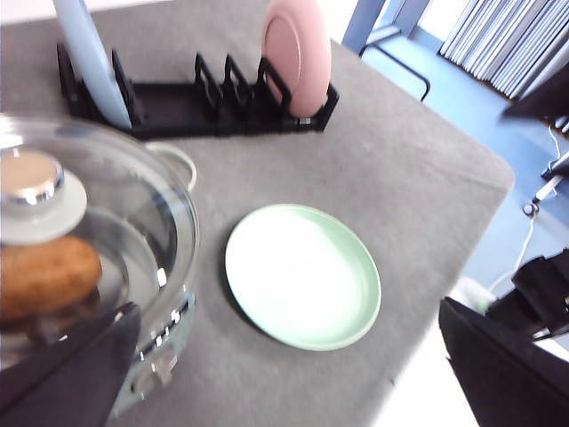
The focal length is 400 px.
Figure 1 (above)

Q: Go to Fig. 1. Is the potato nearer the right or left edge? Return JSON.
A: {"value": "left"}
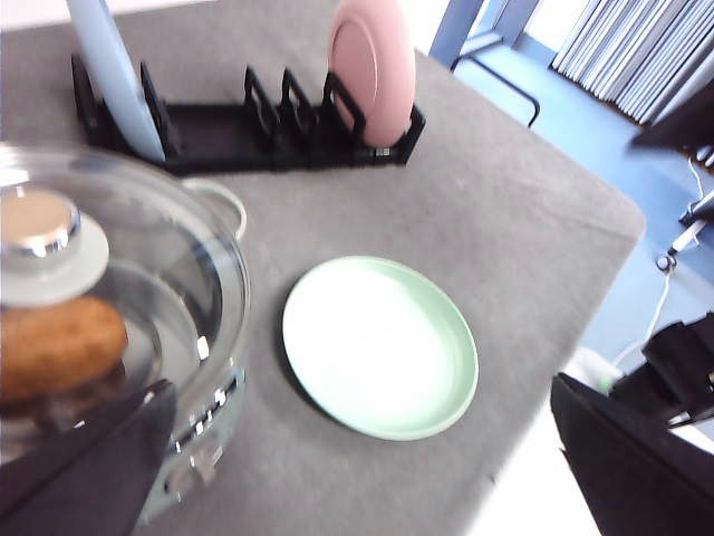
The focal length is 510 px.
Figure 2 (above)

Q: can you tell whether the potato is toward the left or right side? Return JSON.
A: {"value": "left"}
